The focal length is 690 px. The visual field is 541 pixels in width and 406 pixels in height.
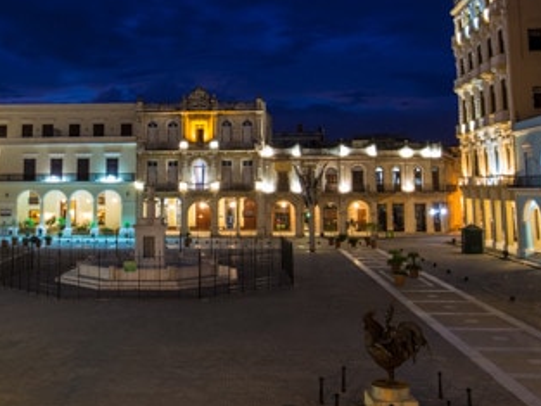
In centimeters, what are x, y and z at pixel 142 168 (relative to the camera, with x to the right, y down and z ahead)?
(-1208, -329, 6363)

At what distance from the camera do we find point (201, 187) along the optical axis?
63.5m

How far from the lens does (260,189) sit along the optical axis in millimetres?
62724

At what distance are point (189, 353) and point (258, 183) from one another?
140 feet

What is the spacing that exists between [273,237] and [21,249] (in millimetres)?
22273

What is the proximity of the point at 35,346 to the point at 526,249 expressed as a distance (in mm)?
33671

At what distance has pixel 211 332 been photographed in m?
23.3

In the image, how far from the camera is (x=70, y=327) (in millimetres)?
23672

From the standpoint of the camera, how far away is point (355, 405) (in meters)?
16.3

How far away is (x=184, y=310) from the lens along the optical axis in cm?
2748

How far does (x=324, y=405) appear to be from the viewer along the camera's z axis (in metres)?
16.2

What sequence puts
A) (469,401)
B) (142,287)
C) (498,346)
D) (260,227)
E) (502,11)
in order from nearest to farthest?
(469,401)
(498,346)
(142,287)
(502,11)
(260,227)

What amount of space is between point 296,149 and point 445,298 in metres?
34.2

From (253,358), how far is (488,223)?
35981mm

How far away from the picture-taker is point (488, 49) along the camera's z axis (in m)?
48.5

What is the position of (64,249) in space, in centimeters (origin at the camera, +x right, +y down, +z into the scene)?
(-1489, 331, 4909)

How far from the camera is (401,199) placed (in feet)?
211

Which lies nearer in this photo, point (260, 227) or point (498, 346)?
point (498, 346)

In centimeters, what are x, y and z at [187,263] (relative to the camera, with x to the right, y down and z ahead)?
(-458, 315, 3755)

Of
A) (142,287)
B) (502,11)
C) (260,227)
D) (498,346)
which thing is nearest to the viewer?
(498,346)

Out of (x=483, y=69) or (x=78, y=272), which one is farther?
(x=483, y=69)

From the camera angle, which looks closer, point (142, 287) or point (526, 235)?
point (142, 287)

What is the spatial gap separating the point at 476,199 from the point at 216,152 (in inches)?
890
